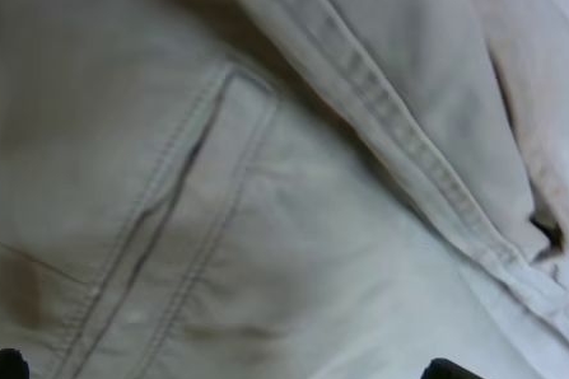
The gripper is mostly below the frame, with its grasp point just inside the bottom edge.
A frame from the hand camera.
What's the distance between the gripper's fingertips and the grey garment at (x=107, y=206)? No need to be exact.
roughly 8 cm

